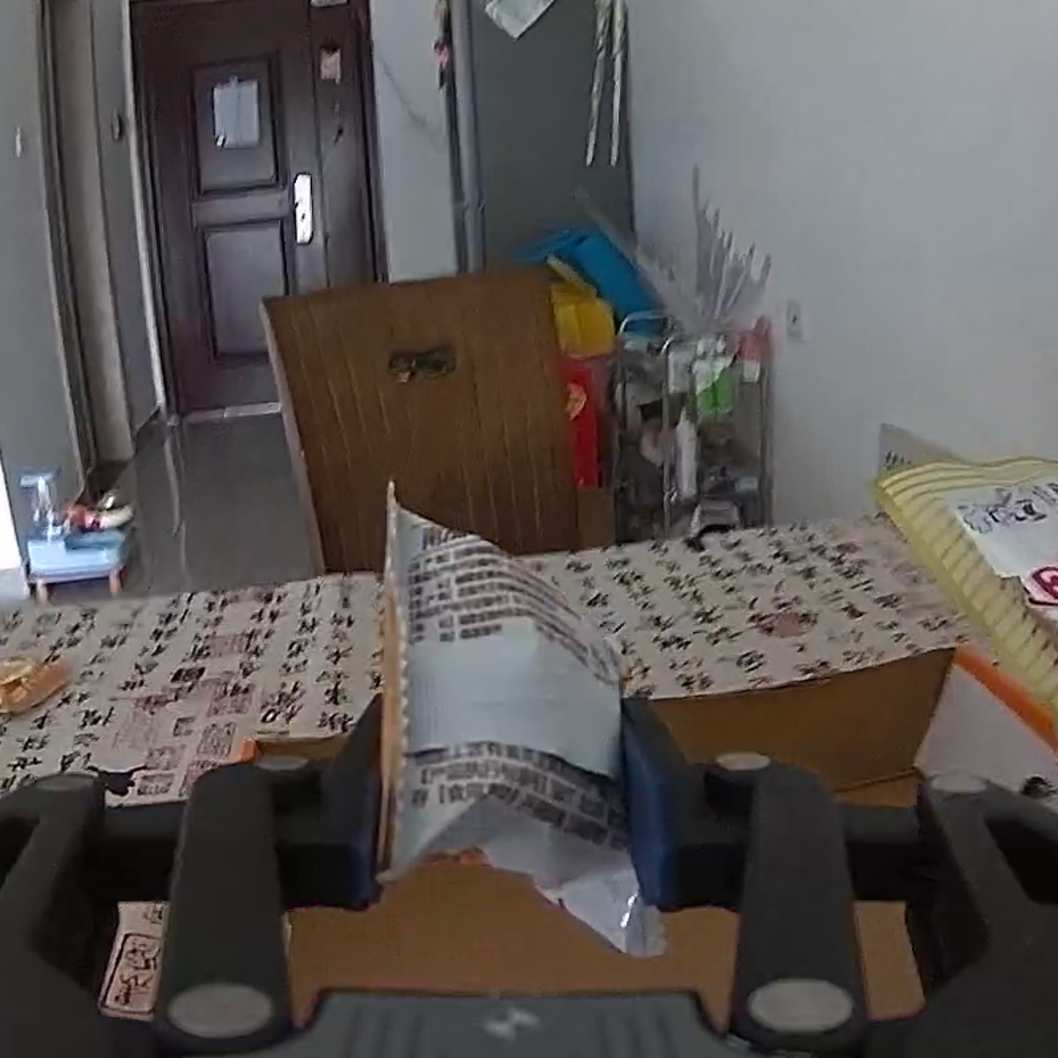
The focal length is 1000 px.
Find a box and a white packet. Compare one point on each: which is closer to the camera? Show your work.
Box: pixel (467, 927), depth ≈ 37.4 cm
White packet: pixel (497, 681), depth ≈ 13.4 cm
Depths: 13.4 < 37.4
Closer to the camera: white packet
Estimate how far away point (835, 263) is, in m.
1.834
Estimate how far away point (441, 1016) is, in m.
0.059
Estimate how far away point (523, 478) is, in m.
1.329
